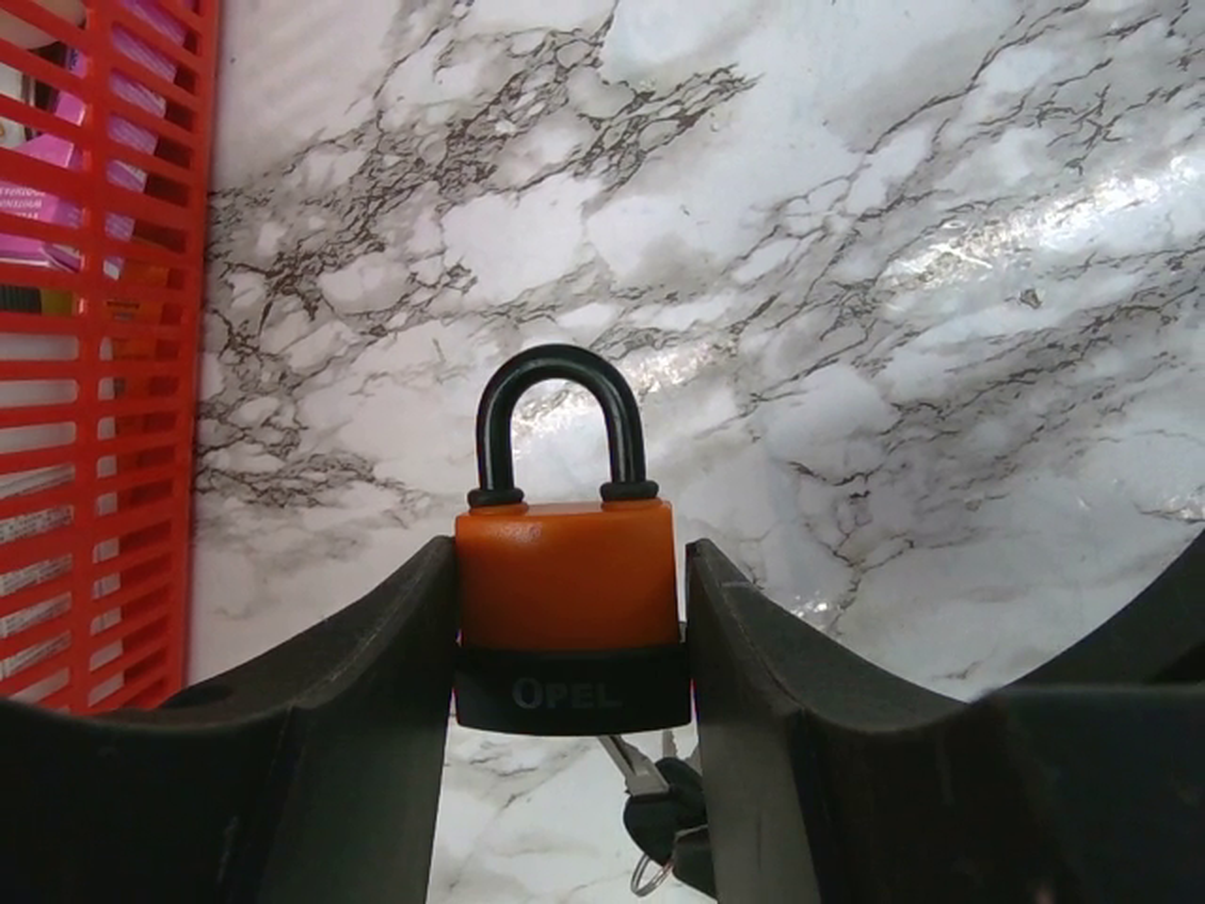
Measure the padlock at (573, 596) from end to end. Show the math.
Physical span ≈ 7.1 cm
Edges: (573, 347), (573, 735)
Span in the image = 735 − 347 = 388 px
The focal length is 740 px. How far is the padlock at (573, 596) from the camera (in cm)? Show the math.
Distance from the camera = focal length × physical span ÷ span in the image = 740 × 7.1 ÷ 388 = 13.5 cm
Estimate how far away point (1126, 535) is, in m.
0.239
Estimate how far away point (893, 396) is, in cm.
25.3
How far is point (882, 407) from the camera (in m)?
0.254
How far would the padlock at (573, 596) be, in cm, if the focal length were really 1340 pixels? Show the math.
Distance from the camera = focal length × physical span ÷ span in the image = 1340 × 7.1 ÷ 388 = 24.5 cm
